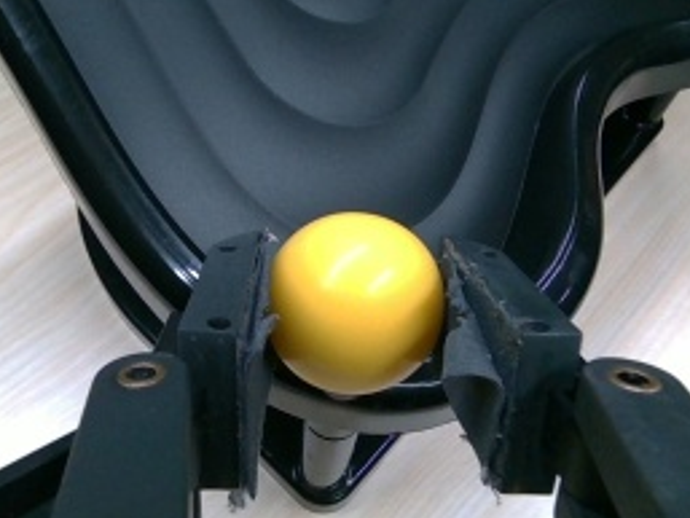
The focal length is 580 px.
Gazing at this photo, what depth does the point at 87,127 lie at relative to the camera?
128mm

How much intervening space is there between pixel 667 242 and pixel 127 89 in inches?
10.05

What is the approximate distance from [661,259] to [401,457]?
0.16 meters

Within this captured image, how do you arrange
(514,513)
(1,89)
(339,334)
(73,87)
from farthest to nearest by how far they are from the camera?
(1,89) > (514,513) > (73,87) > (339,334)

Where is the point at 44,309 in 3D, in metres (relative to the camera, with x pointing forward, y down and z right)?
(0.240, 0.022, -0.129)

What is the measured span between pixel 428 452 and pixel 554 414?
0.16 m

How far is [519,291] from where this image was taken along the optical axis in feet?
0.29

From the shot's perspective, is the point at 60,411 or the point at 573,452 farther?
the point at 60,411

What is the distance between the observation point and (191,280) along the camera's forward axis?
11.6 cm

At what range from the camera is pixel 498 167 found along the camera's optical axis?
0.18 meters

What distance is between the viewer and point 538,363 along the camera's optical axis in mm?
77

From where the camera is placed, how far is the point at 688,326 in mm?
263

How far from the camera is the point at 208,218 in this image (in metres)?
0.15

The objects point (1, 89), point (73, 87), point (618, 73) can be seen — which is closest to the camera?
point (73, 87)

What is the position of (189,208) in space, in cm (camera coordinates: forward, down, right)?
(14.6, -1.3, -4.0)

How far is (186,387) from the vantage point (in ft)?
0.22

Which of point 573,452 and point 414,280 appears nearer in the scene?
point 573,452

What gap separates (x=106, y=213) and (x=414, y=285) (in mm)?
64

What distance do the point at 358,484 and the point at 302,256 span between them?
140mm

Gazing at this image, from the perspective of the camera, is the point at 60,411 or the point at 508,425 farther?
the point at 60,411

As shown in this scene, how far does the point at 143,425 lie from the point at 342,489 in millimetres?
157

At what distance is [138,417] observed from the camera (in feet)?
0.20

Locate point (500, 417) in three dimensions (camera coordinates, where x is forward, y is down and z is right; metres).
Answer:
(0.080, 0.021, 0.021)
